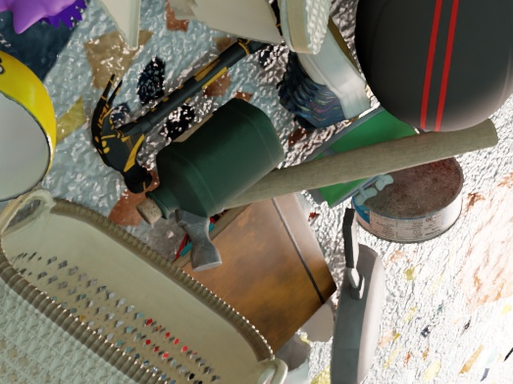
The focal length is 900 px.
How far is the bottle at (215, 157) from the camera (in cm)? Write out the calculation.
Opposite edges: (156, 205), (272, 122)
Actual size: about 12.3 cm
Size in pixels = sqrt((272 - 156)^2 + (205 - 122)^2) = 143 px
Depth = focal length * actual size / size in pixels = 900 * 12.3 / 143 = 77.4 cm
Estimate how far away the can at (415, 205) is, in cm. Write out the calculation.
Opposite edges: (353, 207), (463, 180)
Actual size: about 13.1 cm
Size in pixels = sqrt((463 - 353)^2 + (207 - 180)^2) = 113 px
Depth = focal length * actual size / size in pixels = 900 * 13.1 / 113 = 104.3 cm
